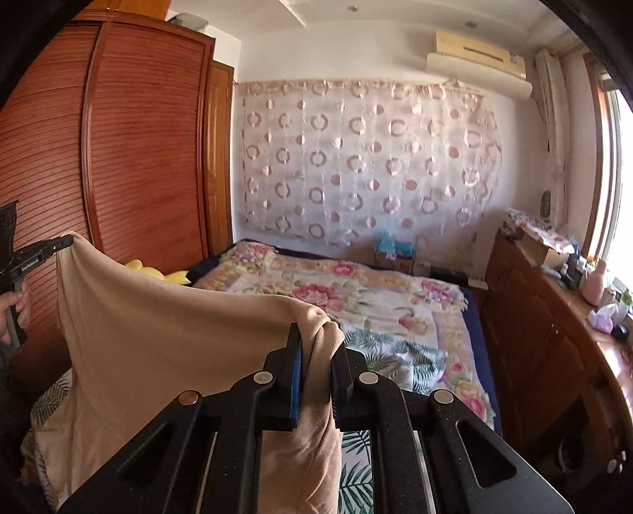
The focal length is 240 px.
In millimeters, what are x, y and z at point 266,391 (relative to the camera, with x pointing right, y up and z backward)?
(-15, -38, -72)

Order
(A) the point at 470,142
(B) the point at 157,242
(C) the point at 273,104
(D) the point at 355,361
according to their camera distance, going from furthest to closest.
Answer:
(C) the point at 273,104
(A) the point at 470,142
(B) the point at 157,242
(D) the point at 355,361

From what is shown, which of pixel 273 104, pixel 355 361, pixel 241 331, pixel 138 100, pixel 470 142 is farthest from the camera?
pixel 273 104

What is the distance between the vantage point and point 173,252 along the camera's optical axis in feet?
3.724

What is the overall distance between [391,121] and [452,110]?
0.513 m

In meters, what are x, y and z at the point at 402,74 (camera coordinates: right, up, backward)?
(0.705, 1.553, -1.390)

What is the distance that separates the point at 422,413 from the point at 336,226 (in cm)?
200.9

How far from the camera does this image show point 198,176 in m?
1.168

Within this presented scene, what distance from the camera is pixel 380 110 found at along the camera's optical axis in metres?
1.563

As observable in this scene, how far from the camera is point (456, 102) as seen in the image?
52.17 inches

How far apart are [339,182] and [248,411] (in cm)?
198.7

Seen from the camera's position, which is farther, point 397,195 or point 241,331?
point 397,195

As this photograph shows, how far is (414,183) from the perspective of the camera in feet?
5.560

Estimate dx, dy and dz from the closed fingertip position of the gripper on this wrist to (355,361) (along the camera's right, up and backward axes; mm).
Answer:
(15, 2, 39)

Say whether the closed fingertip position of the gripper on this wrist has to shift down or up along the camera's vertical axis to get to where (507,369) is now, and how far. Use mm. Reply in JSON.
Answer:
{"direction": "down", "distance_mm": 530}

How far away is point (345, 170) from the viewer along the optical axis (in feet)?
6.015

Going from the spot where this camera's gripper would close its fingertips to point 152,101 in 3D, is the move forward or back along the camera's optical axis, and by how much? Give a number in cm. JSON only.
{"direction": "forward", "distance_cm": 58.7}

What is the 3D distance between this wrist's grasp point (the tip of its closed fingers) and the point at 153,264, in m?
1.167

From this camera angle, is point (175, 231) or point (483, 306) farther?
point (483, 306)

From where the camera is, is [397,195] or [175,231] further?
[397,195]

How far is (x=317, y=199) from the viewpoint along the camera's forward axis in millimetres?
1991

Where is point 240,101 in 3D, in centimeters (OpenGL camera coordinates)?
(-68.9, 161.0, -186.3)

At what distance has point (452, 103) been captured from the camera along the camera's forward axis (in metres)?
1.342

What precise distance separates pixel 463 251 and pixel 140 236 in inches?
83.36

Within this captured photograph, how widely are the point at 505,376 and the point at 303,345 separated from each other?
1.556 m

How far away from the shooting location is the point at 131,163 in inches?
29.58

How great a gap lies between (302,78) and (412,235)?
5.330ft
